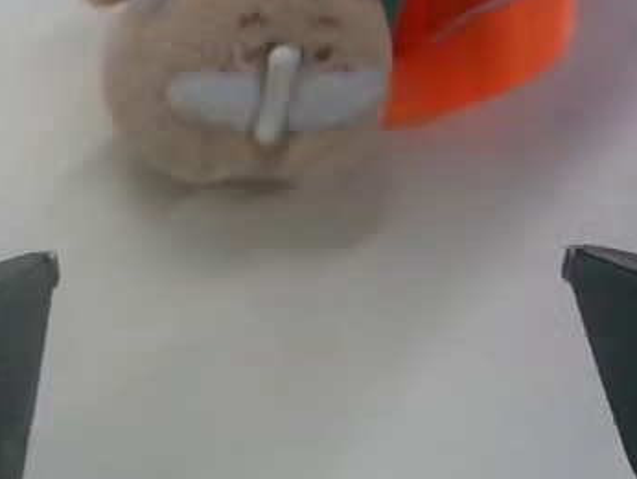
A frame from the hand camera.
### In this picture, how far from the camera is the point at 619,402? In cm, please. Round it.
Approximately 9 cm.

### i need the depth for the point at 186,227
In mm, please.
I'd say 218 mm.

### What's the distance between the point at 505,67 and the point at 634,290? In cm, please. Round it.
~17 cm

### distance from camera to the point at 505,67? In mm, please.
Approximately 249 mm.

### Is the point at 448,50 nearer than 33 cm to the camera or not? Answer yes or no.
Yes.

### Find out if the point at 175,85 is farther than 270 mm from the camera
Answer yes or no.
No.

